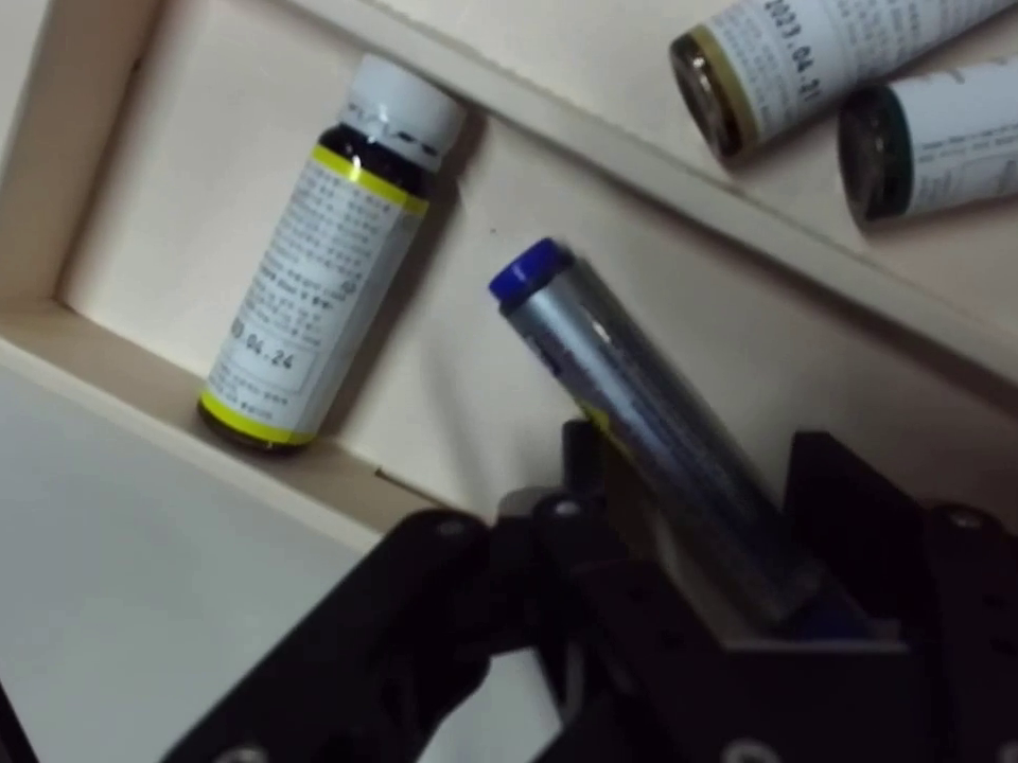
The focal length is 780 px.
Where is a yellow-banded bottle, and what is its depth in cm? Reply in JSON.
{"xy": [314, 277], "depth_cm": 14.3}
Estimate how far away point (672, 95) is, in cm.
15.3
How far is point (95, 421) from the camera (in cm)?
18.0
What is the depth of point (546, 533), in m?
0.120
